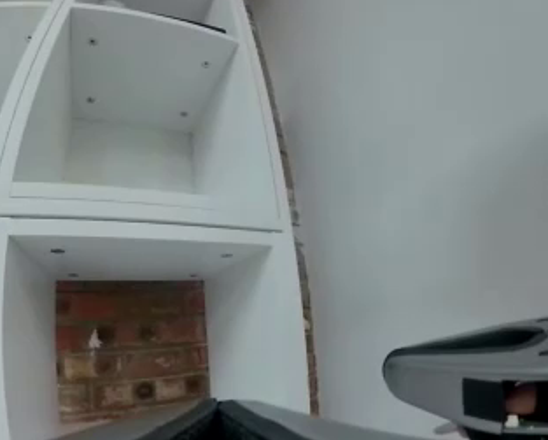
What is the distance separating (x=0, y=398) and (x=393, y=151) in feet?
2.33

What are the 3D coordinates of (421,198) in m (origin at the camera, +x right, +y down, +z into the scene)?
(0.277, -0.046, 0.494)

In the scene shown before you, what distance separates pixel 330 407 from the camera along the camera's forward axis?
52.9 cm

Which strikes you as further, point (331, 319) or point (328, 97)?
point (328, 97)

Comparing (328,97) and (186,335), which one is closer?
(186,335)

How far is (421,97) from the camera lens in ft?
1.70

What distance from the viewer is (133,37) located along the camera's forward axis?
36.4 cm

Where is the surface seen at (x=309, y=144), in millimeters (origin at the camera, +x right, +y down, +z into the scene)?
(102, -216, 780)

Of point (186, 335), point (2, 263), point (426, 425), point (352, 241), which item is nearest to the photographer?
point (2, 263)

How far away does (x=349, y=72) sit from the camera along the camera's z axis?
27.14 inches

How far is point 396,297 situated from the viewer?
0.49m

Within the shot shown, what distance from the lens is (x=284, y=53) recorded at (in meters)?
0.96

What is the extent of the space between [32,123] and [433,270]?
24.39 inches

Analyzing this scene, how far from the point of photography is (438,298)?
426mm

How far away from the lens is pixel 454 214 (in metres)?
0.44

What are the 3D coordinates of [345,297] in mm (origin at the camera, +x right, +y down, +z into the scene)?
(166, 168, 583)

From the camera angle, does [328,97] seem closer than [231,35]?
No

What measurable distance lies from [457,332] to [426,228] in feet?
0.61

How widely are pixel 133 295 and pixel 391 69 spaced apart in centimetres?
76.3

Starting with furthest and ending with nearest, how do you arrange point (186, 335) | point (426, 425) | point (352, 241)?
point (352, 241) > point (186, 335) > point (426, 425)

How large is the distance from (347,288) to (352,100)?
458 mm

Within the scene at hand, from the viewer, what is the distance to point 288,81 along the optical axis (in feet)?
3.01

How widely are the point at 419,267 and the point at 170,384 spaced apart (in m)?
0.55
